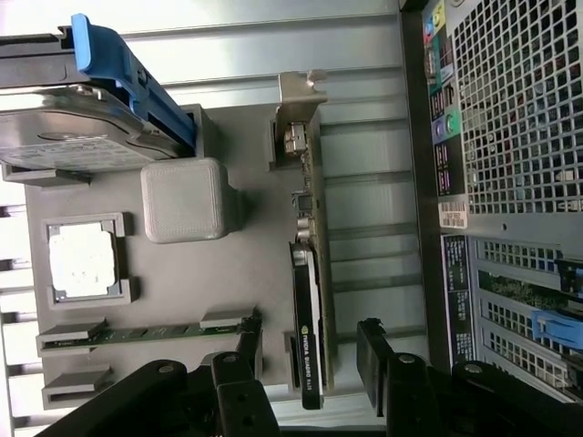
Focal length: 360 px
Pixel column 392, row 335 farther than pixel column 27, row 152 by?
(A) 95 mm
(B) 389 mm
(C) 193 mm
A
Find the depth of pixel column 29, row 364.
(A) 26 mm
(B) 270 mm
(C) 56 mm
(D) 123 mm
B
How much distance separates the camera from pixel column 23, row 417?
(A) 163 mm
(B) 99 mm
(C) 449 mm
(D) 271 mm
D
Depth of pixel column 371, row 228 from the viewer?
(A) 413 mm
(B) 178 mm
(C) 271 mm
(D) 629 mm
C
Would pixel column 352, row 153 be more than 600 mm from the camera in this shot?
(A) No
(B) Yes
A
